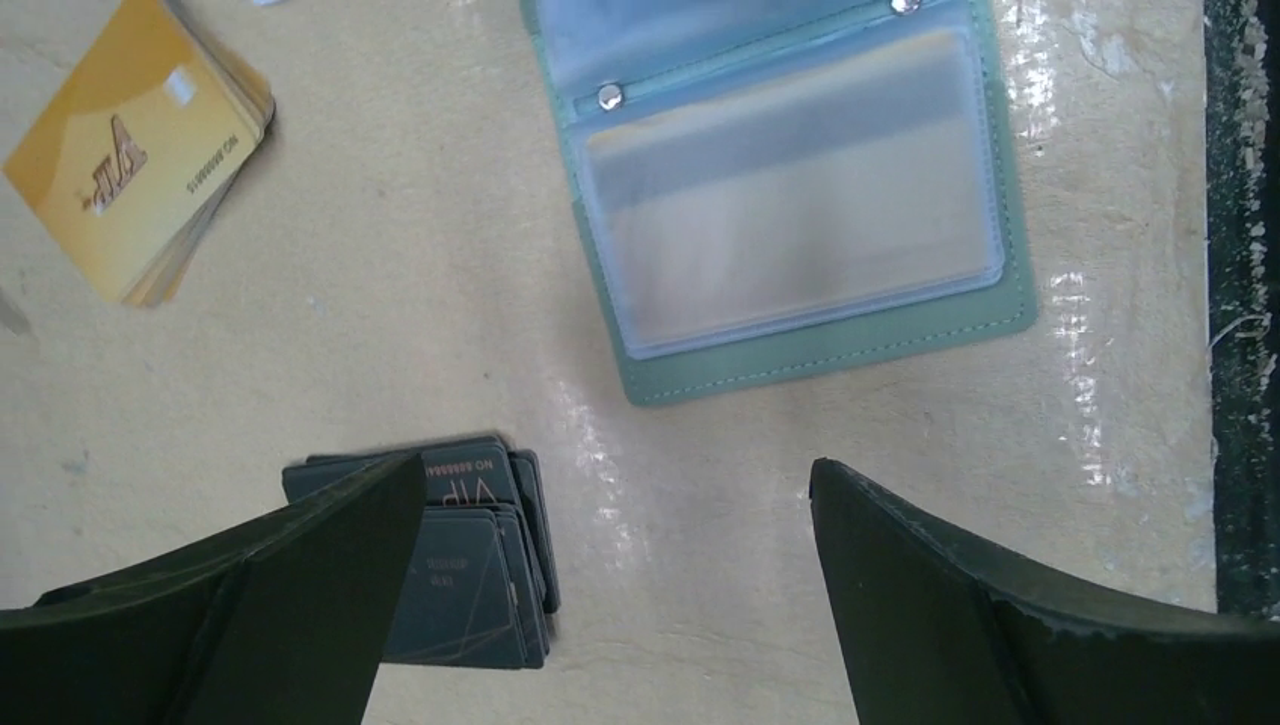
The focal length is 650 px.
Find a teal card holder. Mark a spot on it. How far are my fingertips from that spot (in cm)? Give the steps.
Where the fingertips would meet: pixel (615, 474), depth ≈ 14.8 cm
Teal card holder: pixel (784, 129), depth ≈ 15.1 cm
Ahead = object depth - fingertip depth = 15.1 - 14.8 = 0.3 cm
Right of the fingertips ≈ 3.9 cm
Down from the fingertips ≈ -8.0 cm
Distance = sqrt(ahead^2 + right^2 + down^2) = sqrt(0.3^2 + 3.9^2 + (-8.0)^2) = 8.9 cm
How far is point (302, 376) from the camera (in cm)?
21.1
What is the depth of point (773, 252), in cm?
16.2
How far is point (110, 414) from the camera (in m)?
0.235
